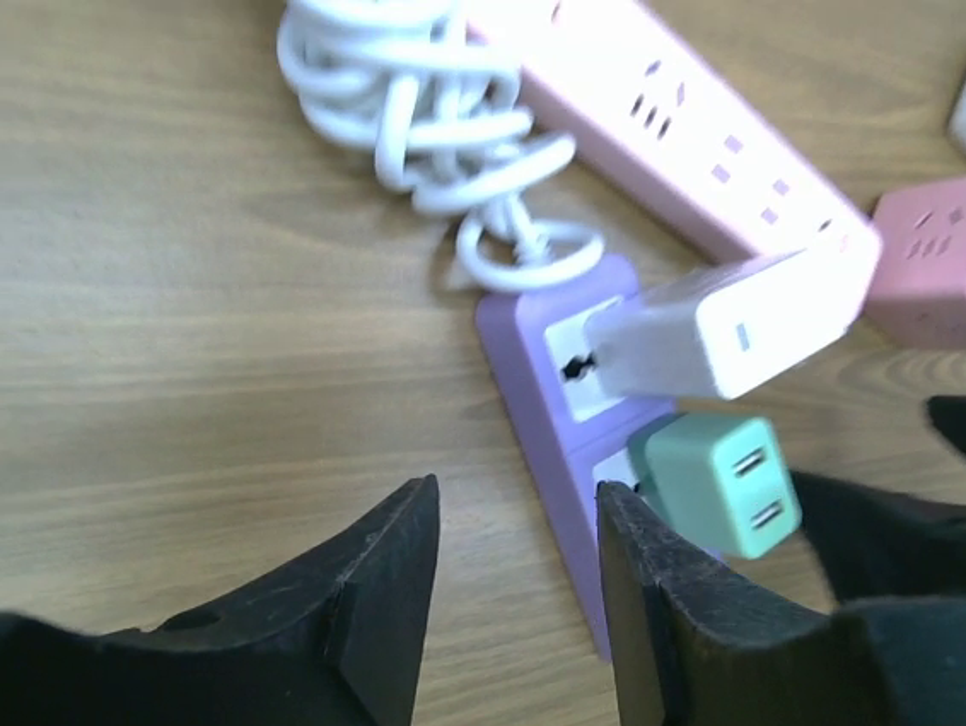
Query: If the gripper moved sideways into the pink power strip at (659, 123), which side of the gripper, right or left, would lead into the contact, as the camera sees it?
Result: right
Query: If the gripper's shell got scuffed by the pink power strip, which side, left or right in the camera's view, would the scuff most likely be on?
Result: right
